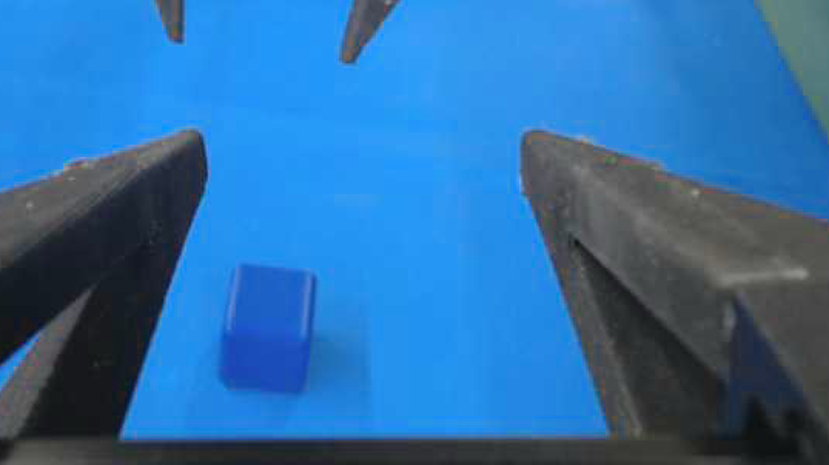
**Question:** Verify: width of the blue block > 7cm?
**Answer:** no

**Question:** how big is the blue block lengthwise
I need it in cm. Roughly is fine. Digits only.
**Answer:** 5

